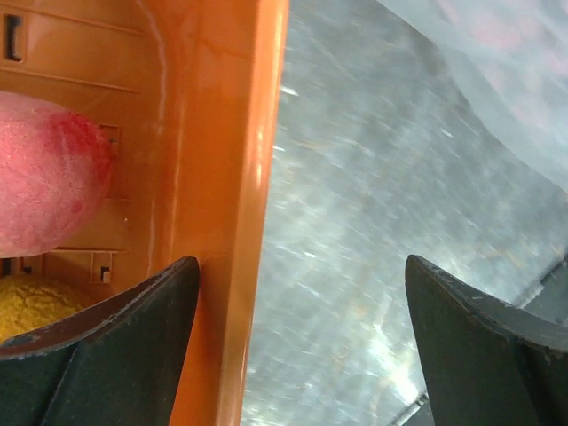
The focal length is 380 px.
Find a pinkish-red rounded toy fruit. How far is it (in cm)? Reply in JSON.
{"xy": [13, 173], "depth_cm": 14.4}
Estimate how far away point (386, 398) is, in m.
0.379
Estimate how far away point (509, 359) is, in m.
0.071
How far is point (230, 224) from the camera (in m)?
0.123
